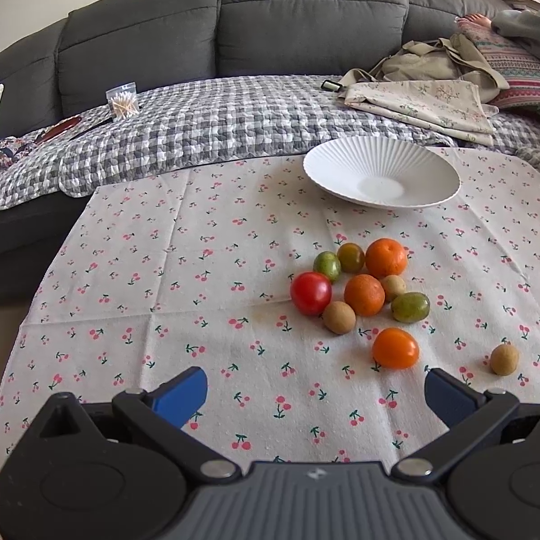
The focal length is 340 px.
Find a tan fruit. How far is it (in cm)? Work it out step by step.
Position in the image: (338, 316)
Endpoints: (325, 308), (354, 327)
Apparent size = sqrt((354 - 325)**2 + (327 - 308)**2) = 35 px
Physical size ~ 2.9 cm
Distance = focal length * physical size / apparent size = 340 * 2.9 / 35 = 28.2 cm
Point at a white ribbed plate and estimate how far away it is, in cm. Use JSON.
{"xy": [383, 173], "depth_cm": 47.0}
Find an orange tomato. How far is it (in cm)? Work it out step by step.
Position in the image: (396, 349)
Endpoints: (373, 342), (418, 355)
Apparent size = sqrt((418 - 373)**2 + (355 - 342)**2) = 47 px
Physical size ~ 3.7 cm
Distance = focal length * physical size / apparent size = 340 * 3.7 / 47 = 26.8 cm
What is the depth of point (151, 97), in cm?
71.3
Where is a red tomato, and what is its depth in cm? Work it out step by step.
Position in the image: (311, 290)
Endpoints: (310, 272), (310, 315)
Apparent size = 315 - 272 = 43 px
Physical size ~ 3.8 cm
Distance = focal length * physical size / apparent size = 340 * 3.8 / 43 = 30.0 cm
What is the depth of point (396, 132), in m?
0.54
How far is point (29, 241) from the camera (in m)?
0.51
